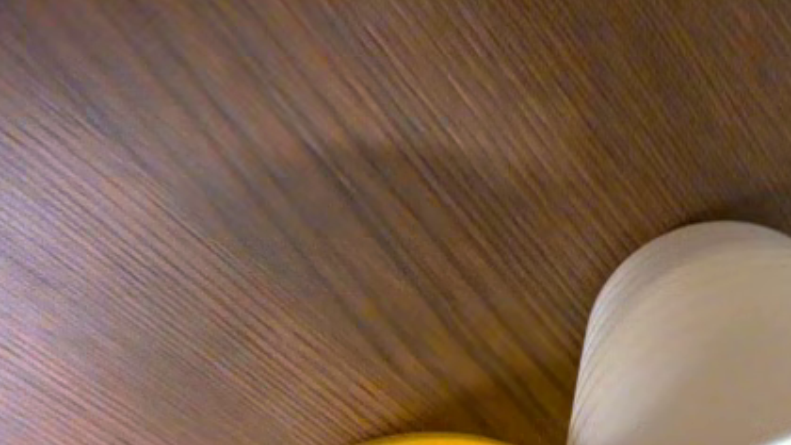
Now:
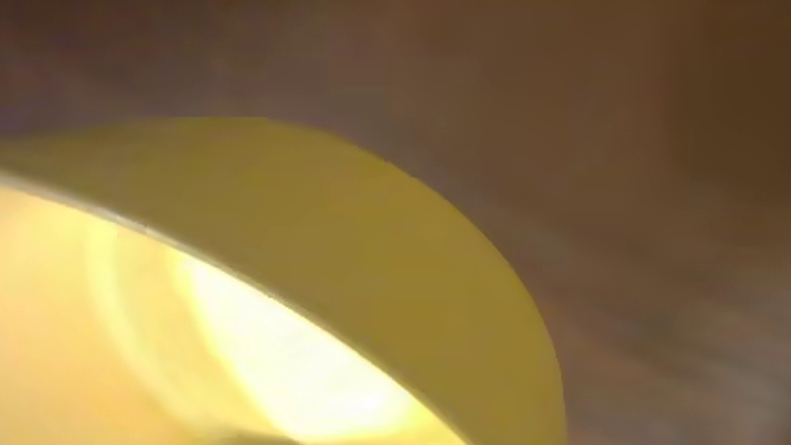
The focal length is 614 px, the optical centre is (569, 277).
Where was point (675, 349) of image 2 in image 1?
out of view
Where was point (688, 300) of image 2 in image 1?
out of view
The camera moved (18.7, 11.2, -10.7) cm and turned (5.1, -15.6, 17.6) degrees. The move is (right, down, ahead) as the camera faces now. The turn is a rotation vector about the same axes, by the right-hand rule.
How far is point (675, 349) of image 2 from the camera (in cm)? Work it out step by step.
Same point in image 1: out of view, so can't triangulate
Depth by eye ~ 26.5 cm
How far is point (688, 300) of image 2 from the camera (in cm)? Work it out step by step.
Same point in image 1: out of view, so can't triangulate
Depth by eye ~ 25.8 cm
